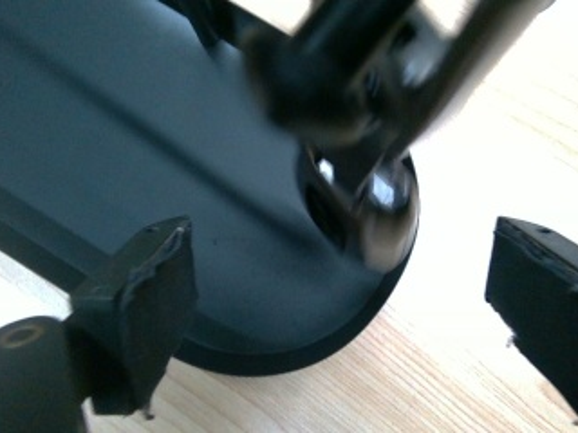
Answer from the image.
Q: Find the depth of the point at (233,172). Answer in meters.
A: 0.210 meters
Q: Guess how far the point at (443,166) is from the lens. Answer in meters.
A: 0.209 meters
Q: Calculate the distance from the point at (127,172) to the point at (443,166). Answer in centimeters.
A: 16.9 centimeters
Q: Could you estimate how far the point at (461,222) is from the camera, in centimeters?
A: 20.6 centimeters
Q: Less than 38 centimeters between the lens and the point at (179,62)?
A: yes
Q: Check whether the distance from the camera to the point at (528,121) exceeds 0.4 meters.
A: no
